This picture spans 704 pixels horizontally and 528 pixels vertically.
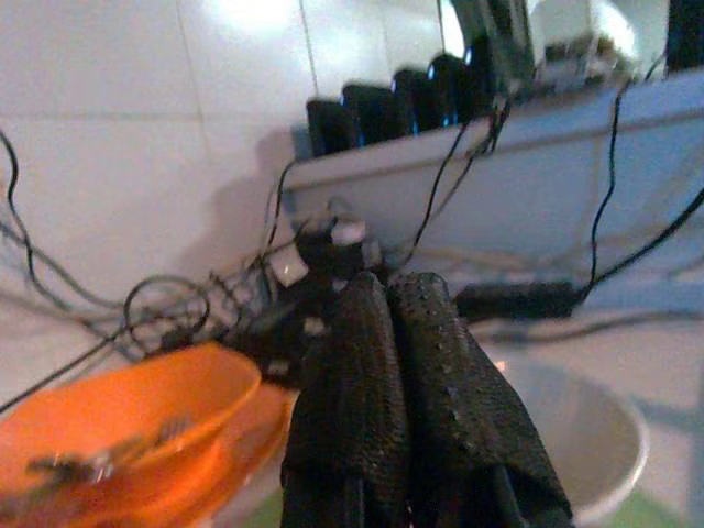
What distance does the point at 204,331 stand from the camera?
52.6cm

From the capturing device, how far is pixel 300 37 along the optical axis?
0.848 meters

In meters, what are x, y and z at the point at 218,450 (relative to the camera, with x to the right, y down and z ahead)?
(-0.102, 0.141, 0.334)

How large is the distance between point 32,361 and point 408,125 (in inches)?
22.47

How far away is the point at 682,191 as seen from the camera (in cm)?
41.6

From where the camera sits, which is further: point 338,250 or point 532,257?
point 338,250

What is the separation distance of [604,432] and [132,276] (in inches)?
22.60

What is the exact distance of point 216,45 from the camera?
27.87 inches

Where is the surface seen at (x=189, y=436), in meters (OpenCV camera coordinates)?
(-0.099, 0.104, 0.268)

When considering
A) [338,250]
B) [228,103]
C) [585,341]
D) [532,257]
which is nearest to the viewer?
[585,341]

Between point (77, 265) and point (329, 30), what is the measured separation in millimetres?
672

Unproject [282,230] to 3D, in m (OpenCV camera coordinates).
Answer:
(-0.121, -0.056, 0.751)

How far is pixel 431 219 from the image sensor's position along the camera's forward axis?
1.996ft

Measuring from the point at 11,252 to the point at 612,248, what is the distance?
2.158 feet

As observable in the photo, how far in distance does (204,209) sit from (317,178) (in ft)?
0.610

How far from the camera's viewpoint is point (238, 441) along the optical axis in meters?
0.342

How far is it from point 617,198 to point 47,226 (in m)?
0.635

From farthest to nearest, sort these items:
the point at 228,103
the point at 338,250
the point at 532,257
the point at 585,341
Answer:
the point at 228,103 > the point at 338,250 > the point at 532,257 > the point at 585,341

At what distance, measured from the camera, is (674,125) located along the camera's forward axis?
41.0 cm

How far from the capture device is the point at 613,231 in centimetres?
46.2

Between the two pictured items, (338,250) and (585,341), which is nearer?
(585,341)

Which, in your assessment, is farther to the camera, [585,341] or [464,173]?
[464,173]

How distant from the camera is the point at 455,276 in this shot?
0.600 meters
